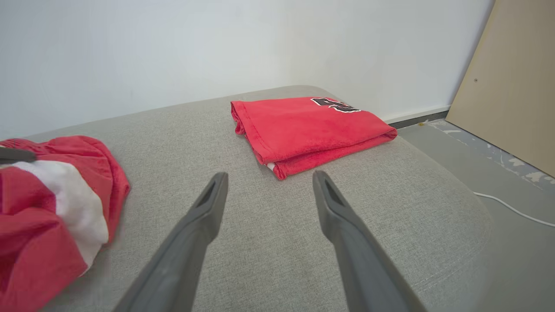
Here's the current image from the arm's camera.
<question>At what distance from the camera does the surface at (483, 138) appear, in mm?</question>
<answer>Somewhere near 862 mm.</answer>
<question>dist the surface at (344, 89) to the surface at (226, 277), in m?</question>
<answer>Around 0.768 m, point to point.</answer>
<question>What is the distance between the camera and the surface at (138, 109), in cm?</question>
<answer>Estimated at 61.3 cm.</answer>
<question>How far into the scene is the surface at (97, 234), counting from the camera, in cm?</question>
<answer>I'd say 19.3 cm.</answer>
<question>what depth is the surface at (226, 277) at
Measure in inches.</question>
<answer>It's about 7.4 in away.</answer>
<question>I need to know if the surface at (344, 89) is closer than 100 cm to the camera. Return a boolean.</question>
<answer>true</answer>
